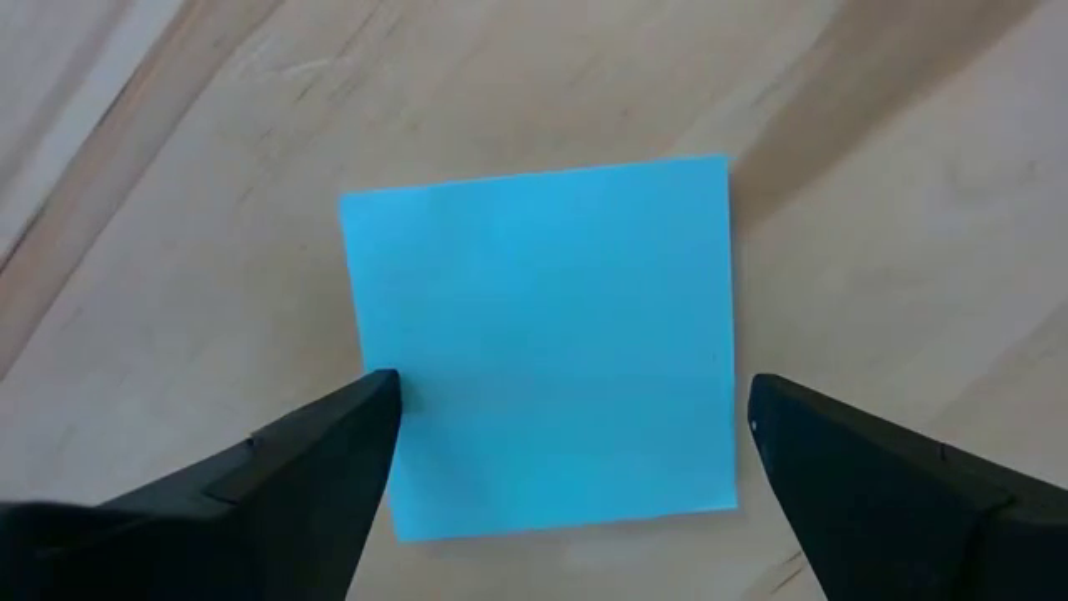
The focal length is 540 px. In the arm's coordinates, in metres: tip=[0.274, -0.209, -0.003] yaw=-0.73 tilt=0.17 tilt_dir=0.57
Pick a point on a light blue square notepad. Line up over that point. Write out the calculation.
Light blue square notepad: at (543, 281)
Spot straight below the gripper: (585, 392)
Error right in the image ≈ -0.009 m
Error up in the image ≈ 0.025 m
Image right, in the arm's axes = (cos(yaw), sin(yaw)) = (cos(-0.73), sin(-0.73)) = (0.745, -0.667)
Image up, in the arm's axes = (-sin(yaw), cos(yaw)) = (0.667, 0.745)
Move = error right * image right + error up * image up = -0.009 * (0.745, -0.667) + 0.025 * (0.667, 0.745) = (0.010, 0.025) m
Goal = tip + move = (0.274, -0.209) + (0.010, 0.025) = (0.284, -0.184) m
Length of the move = sqrt(0.010^2 + 0.025^2) = 0.027 m
Lined up already (within 0.02 m)? 0.027 >= 0.02, so no
